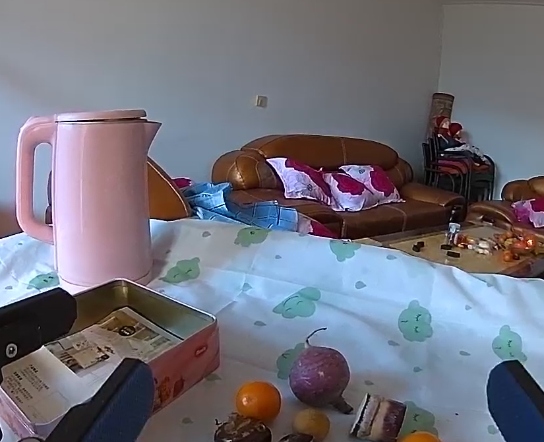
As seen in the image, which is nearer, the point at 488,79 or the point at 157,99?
the point at 157,99

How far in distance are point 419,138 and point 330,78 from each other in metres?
1.570

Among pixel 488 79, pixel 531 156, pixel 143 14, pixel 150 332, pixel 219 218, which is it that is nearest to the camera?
pixel 150 332

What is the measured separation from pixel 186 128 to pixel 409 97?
8.672ft

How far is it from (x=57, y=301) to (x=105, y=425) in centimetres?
7.1

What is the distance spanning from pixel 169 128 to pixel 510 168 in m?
3.483

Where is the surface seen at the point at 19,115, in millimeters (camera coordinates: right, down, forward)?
(-1553, -657, 2064)

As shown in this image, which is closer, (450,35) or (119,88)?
(119,88)

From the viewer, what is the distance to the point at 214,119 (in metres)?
2.908

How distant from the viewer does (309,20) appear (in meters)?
3.187

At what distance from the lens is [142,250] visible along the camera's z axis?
52.2 cm

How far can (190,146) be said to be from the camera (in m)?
2.844

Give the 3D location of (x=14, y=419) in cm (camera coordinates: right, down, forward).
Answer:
(-18.9, 13.5, 22.0)

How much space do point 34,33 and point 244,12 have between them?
1.557 m

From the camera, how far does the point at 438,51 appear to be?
14.296 ft

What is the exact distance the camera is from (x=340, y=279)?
20.39 inches

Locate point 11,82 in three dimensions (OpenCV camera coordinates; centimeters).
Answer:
(-159.7, -84.7, 198.2)

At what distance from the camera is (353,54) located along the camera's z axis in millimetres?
3574

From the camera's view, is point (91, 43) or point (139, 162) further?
point (91, 43)

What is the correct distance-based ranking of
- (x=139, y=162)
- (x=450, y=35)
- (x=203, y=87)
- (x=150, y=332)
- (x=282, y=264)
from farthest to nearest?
(x=450, y=35)
(x=203, y=87)
(x=282, y=264)
(x=139, y=162)
(x=150, y=332)

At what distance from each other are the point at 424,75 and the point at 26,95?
4053mm

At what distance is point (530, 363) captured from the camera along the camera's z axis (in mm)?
369

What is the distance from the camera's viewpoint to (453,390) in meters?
0.327
